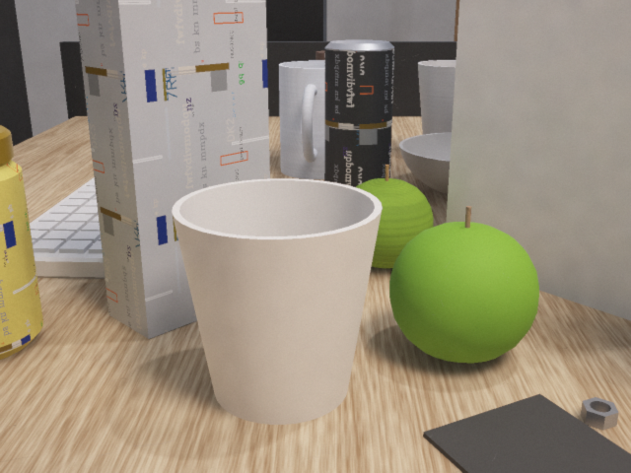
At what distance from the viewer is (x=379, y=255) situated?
17.22 inches

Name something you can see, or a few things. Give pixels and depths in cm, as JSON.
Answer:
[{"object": "nut", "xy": [599, 413], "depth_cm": 29.0}]

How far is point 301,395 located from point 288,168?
41.9cm

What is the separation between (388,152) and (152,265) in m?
0.255

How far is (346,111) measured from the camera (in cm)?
53.1

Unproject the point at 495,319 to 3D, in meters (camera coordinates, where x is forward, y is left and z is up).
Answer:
(0.311, -0.079, -0.037)

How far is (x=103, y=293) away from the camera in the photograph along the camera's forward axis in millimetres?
424

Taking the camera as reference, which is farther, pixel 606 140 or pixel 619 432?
pixel 606 140

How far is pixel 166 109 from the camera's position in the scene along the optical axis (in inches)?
13.45

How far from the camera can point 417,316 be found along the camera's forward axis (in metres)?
0.321

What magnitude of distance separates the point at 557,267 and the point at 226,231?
0.667 ft

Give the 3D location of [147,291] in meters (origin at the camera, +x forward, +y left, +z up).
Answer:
(0.359, 0.085, -0.028)

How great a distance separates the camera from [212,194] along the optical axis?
0.320m

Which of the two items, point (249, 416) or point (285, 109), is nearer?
point (249, 416)

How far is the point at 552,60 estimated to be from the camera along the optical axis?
387 millimetres

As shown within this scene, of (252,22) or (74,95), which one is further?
(74,95)

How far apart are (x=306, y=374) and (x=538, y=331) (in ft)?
0.497

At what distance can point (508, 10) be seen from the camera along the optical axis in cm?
40.0
